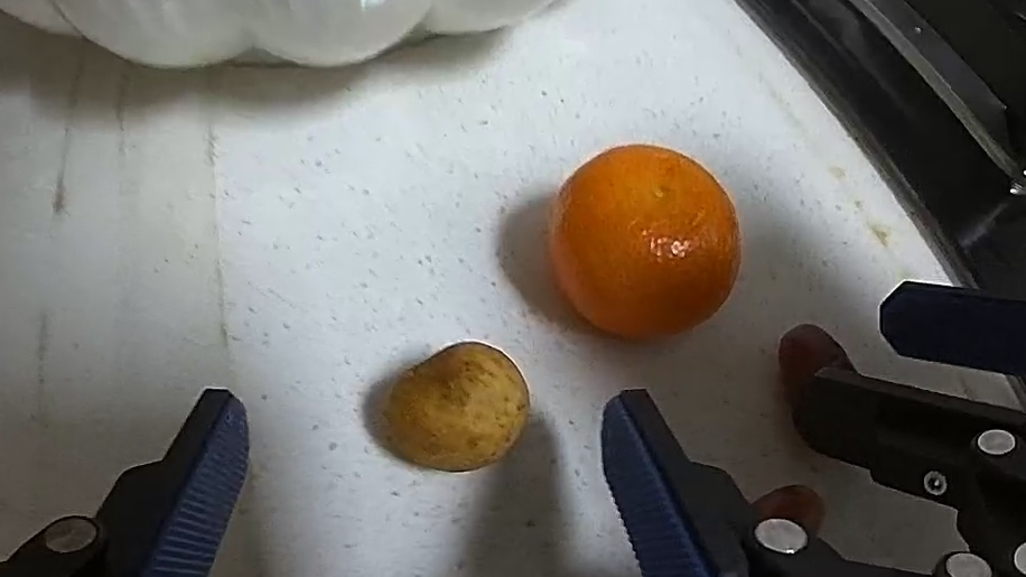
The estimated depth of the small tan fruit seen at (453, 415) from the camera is 5.0in.
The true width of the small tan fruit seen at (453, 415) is 1.2in.
